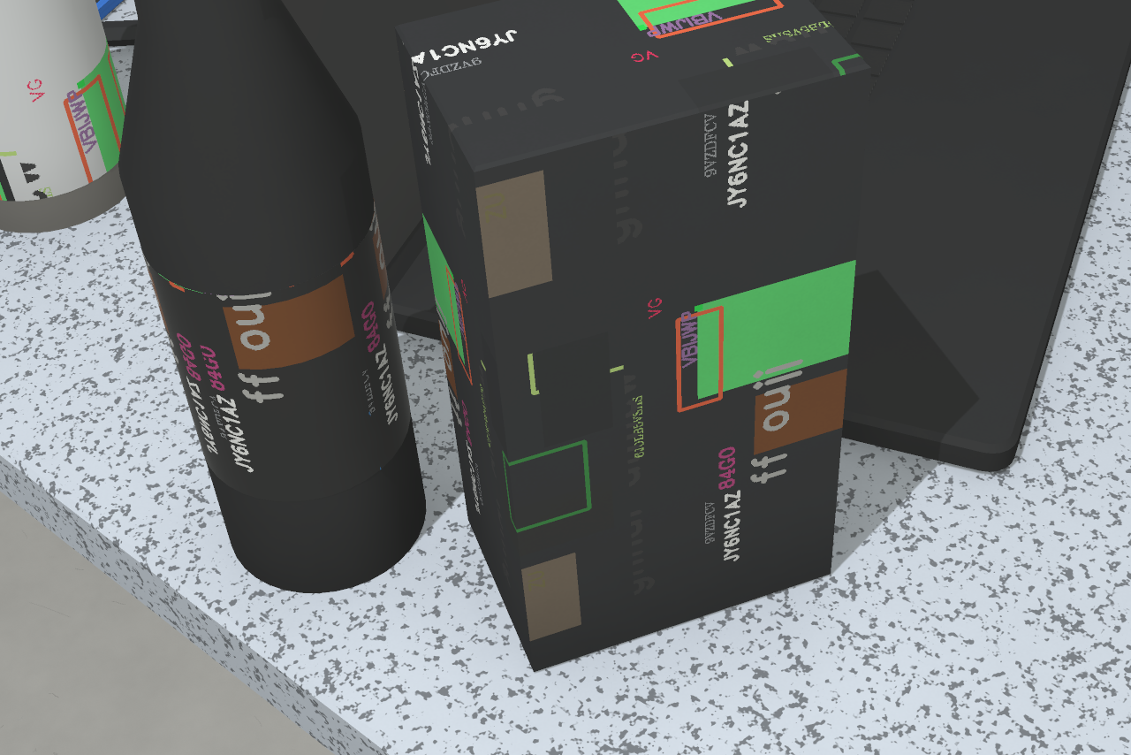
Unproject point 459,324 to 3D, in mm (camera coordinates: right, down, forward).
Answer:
(-26, -13, 416)

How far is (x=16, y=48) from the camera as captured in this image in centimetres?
56.7

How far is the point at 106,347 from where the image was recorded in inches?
22.44

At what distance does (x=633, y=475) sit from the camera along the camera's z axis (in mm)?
422

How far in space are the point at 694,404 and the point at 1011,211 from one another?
21.3 cm

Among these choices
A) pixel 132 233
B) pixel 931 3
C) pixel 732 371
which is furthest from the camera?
pixel 931 3

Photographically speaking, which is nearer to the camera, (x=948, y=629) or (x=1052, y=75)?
(x=948, y=629)

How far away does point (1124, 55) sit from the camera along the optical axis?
63.9 centimetres

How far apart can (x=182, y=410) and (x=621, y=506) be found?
0.18 meters

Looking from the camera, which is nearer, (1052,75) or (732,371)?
(732,371)

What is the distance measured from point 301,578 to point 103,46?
23.2cm

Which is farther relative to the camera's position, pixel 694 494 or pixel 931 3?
pixel 931 3

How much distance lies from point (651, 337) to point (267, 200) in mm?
95

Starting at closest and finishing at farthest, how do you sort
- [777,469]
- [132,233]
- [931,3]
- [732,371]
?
[732,371] < [777,469] < [132,233] < [931,3]

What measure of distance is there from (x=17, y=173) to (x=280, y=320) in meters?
0.23

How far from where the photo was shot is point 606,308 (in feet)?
1.25

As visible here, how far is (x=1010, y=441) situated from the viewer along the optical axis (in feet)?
1.64

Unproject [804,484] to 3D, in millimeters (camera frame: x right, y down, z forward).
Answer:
(64, 29, 449)

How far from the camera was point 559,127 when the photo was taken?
35.1 cm

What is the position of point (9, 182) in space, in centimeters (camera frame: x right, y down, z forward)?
(-20.0, -7.0, 60.2)

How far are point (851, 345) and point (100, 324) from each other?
10.09 inches

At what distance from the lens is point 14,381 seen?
1.839ft

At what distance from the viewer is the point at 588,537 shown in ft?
1.42
